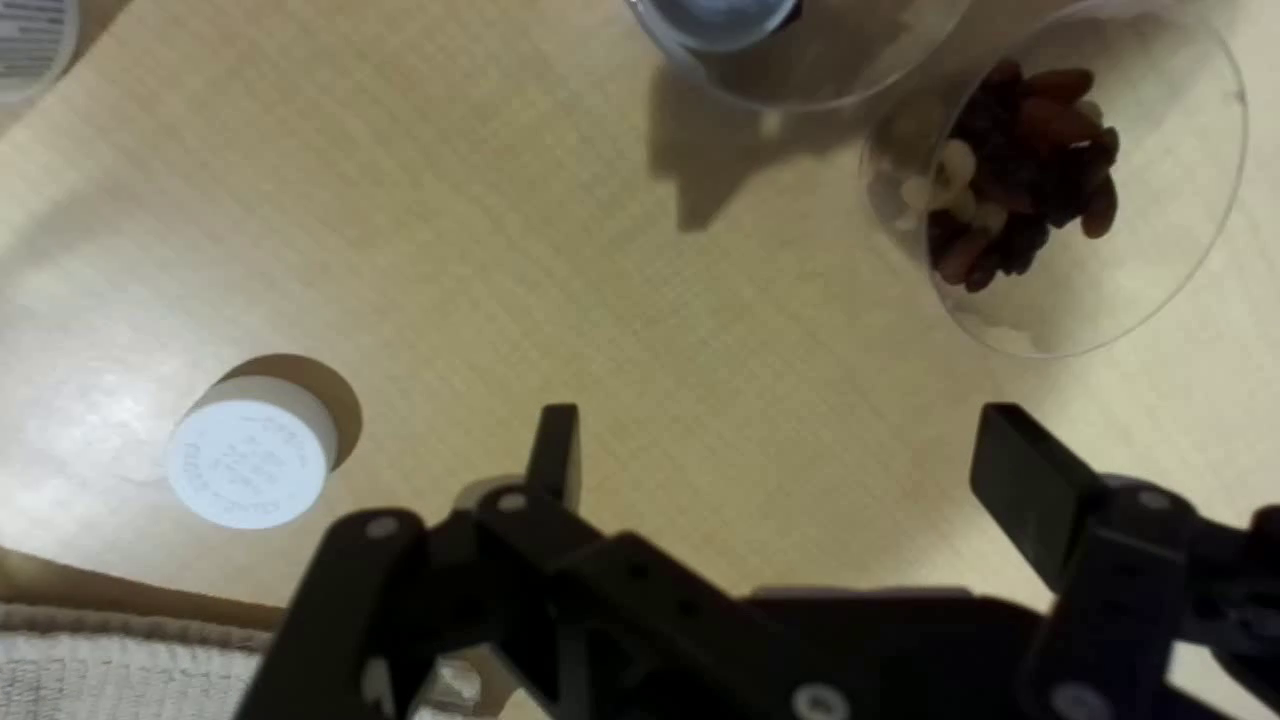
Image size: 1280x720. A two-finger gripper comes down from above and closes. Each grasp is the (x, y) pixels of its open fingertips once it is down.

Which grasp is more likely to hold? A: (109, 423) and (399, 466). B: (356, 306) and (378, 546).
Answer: A

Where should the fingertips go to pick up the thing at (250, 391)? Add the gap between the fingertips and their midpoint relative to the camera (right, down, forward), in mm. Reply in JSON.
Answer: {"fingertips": [[150, 396], [359, 485]], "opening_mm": 64, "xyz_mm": [-118, 25, 226]}

